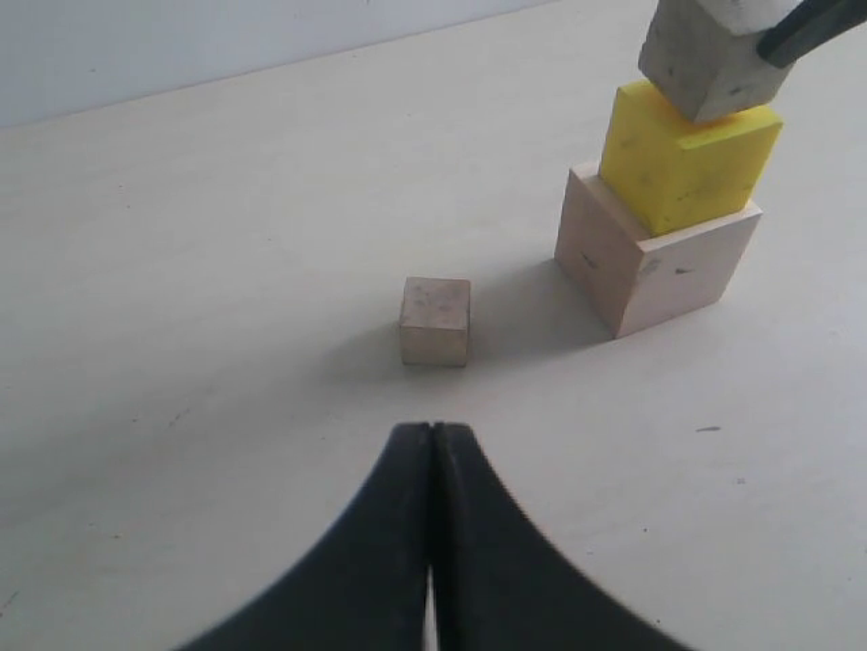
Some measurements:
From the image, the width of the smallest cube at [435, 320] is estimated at 4.0 centimeters.
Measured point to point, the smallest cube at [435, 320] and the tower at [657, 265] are 13.0 centimeters apart.
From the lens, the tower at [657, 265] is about 37.7 centimeters away.
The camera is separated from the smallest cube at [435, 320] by 38.7 centimeters.
